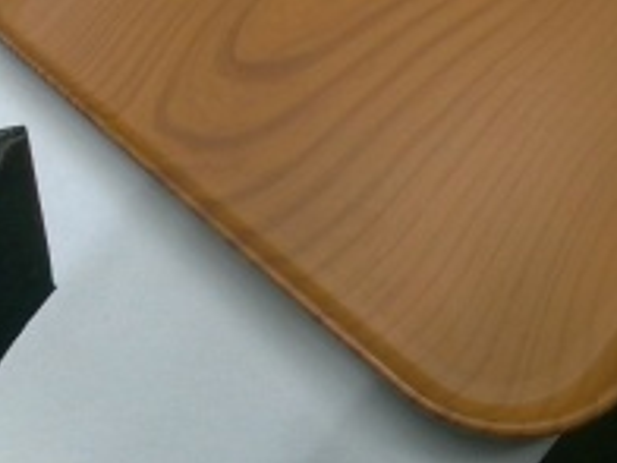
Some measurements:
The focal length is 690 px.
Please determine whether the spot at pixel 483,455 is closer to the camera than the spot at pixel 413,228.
Yes

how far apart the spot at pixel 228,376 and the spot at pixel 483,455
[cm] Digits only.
6.1

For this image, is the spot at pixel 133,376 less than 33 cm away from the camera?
Yes

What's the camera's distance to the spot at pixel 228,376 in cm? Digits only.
16.9

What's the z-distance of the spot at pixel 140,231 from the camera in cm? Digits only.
19.4

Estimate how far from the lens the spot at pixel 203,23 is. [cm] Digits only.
22.7

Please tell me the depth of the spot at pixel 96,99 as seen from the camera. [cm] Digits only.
21.8

